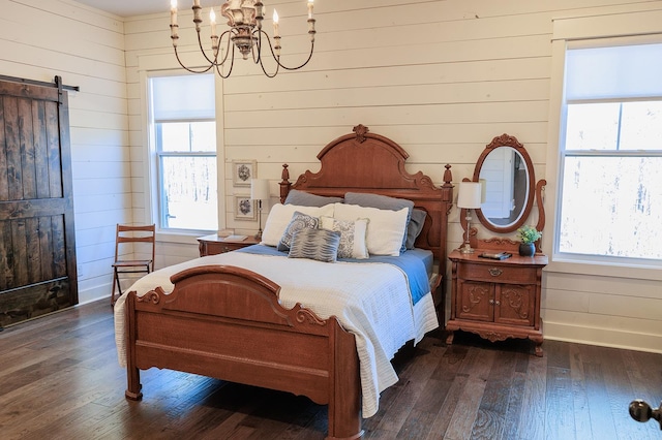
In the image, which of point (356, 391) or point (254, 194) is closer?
point (356, 391)

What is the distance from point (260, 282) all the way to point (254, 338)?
1.01 feet

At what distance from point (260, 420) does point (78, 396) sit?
3.78ft

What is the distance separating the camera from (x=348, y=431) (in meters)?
2.50

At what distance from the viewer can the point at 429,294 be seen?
3.82 m

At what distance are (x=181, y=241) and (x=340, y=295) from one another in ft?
10.6

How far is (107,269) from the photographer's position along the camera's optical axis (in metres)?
5.36

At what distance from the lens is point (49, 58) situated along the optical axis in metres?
4.61

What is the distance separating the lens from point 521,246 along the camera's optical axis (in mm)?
3838

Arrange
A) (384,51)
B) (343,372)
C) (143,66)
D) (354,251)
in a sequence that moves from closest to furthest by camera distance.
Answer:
(343,372), (354,251), (384,51), (143,66)

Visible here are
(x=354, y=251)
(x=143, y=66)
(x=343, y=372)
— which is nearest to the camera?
(x=343, y=372)

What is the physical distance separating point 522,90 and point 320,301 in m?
2.51

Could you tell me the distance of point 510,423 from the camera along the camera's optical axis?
2715 millimetres

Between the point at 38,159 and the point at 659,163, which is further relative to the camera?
the point at 38,159

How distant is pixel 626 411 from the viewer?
9.31 feet

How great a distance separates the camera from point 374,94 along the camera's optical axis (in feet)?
14.5

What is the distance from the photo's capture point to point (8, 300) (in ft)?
14.1

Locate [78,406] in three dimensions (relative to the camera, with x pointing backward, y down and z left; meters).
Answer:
(-2.91, 1.06, 1.43)

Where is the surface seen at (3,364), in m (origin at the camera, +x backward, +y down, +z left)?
(-3.52, 0.99, 2.24)

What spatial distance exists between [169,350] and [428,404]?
151cm

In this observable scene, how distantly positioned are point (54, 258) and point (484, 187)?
387 centimetres

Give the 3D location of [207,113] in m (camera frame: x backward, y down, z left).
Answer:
(-5.20, -1.08, 1.25)

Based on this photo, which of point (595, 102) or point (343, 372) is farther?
point (595, 102)
